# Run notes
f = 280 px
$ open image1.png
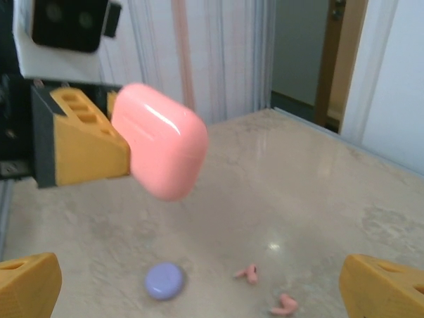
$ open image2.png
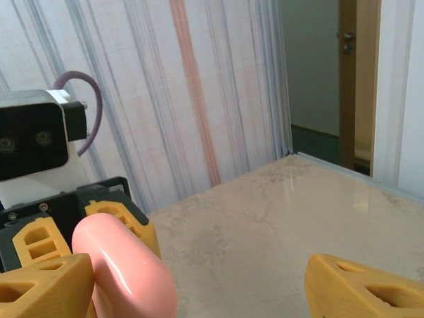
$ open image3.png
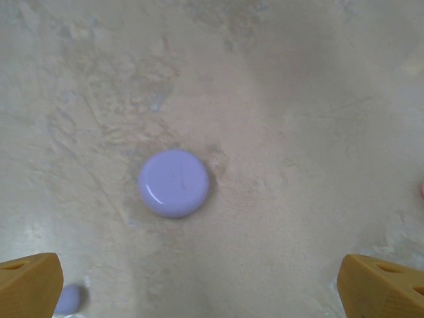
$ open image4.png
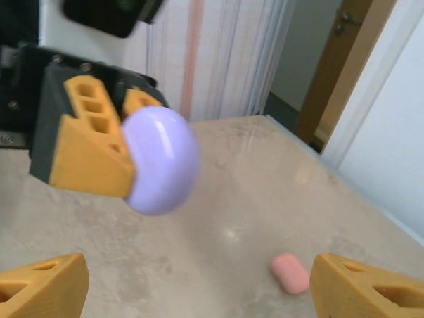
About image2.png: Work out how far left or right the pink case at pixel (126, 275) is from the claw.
Left by 2.4 cm
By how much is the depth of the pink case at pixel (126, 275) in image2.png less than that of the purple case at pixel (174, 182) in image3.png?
10.2 cm
